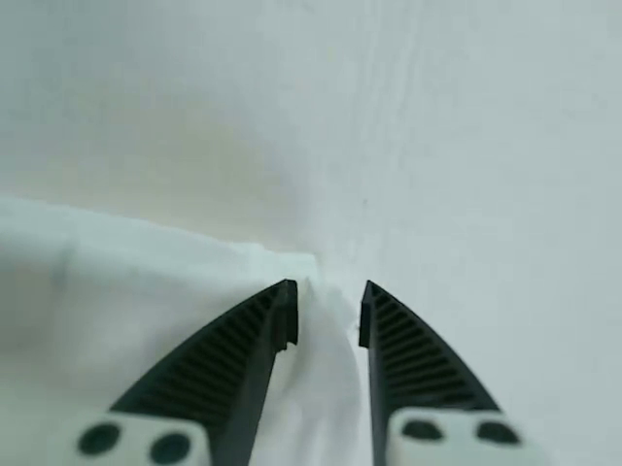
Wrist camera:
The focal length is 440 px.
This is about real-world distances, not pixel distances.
(1) How much distance lies between point [467, 56] and point [102, 316], point to point?
Solution: 0.158 m.
(2) Guess how far point [36, 157] is from the lens.
Solution: 0.149 m.
(3) Need depth of point [152, 190] from the camera.
Solution: 0.153 m.
(4) What distance is point [436, 143] from the camera at?
Solution: 0.155 m.
